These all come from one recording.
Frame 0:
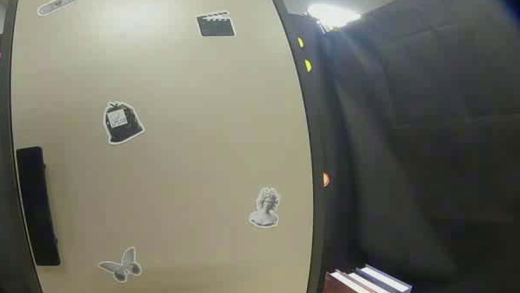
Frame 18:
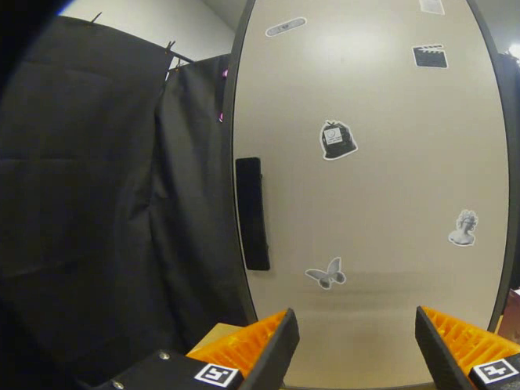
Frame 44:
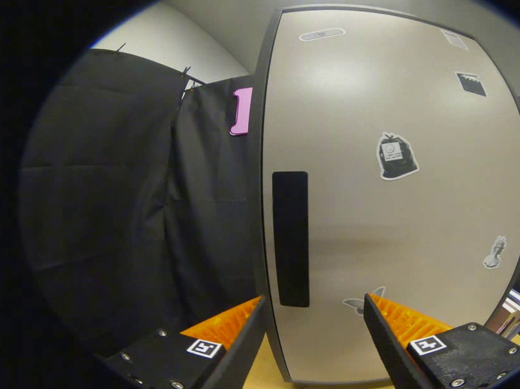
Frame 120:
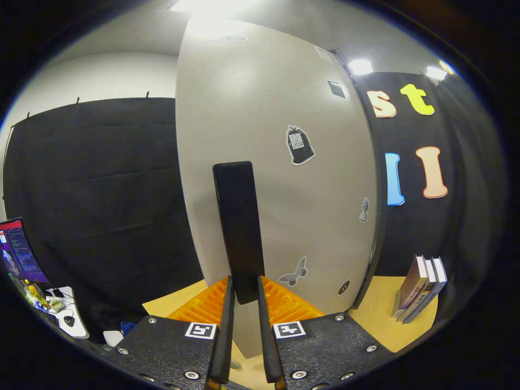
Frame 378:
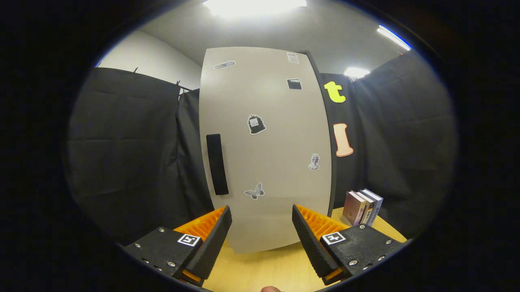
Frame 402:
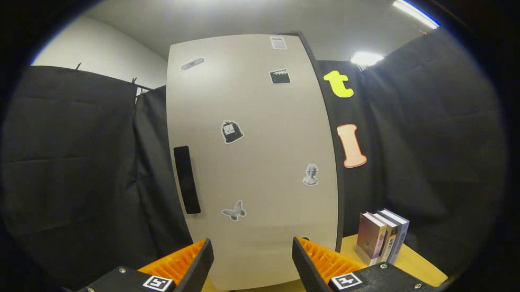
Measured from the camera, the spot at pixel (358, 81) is 103.2 centimetres away.
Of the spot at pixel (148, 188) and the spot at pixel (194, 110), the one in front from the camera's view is the spot at pixel (194, 110).
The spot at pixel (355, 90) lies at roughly 102.1 centimetres from the camera.
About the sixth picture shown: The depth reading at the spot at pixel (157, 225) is 79.2 centimetres.
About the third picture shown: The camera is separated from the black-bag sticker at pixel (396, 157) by 16.1 centimetres.
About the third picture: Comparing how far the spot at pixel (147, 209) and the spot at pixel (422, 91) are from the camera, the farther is the spot at pixel (147, 209).
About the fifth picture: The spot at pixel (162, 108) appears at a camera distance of 83.5 centimetres.
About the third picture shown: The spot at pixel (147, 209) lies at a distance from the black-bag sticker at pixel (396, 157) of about 95.4 centimetres.
